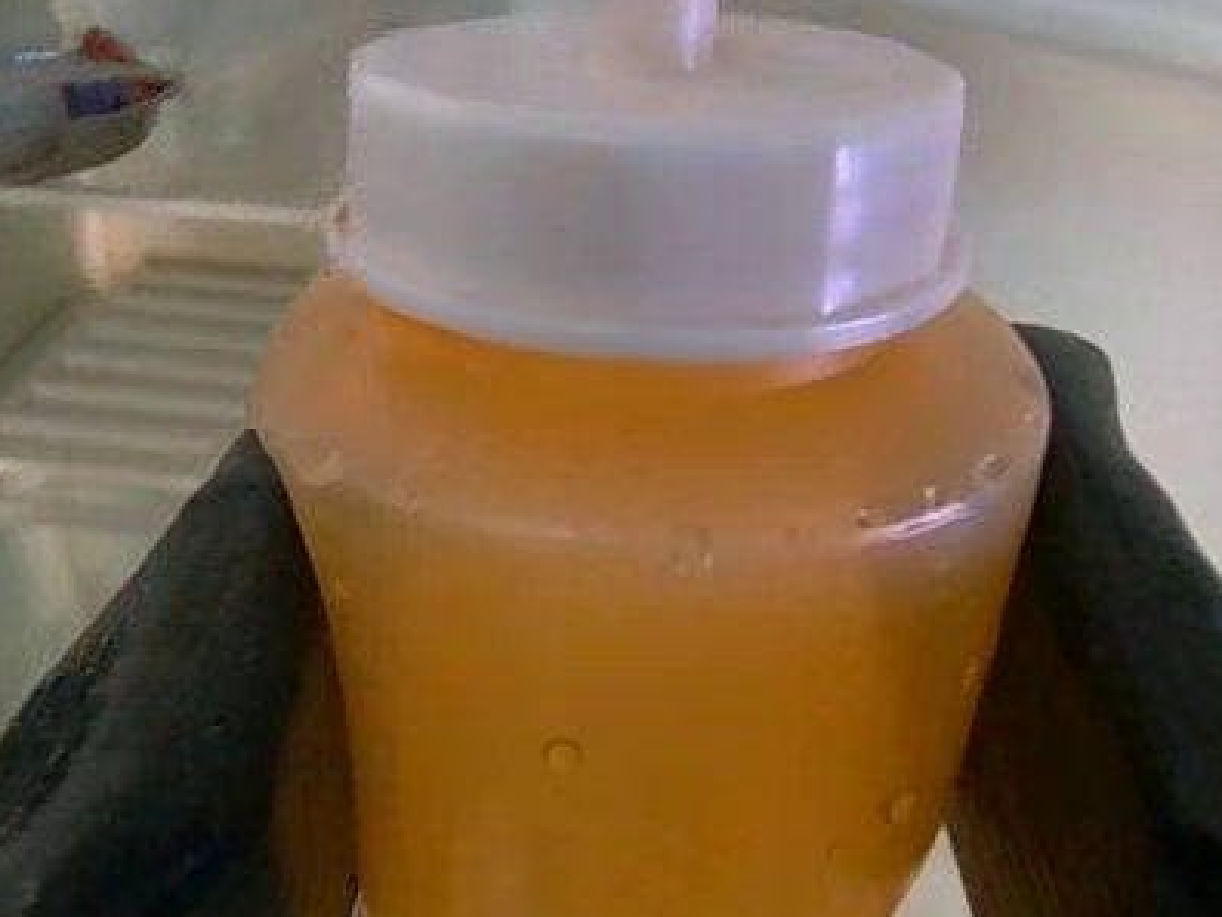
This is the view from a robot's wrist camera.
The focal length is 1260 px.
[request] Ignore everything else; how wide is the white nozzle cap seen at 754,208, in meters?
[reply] ~0.014 m
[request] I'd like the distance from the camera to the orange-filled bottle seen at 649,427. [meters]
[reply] ~0.062 m
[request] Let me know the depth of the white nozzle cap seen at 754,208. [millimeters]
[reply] ~58 mm
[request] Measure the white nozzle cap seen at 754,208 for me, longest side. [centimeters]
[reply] ~3.2 cm
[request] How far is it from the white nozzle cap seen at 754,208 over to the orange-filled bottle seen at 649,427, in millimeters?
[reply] ~12 mm
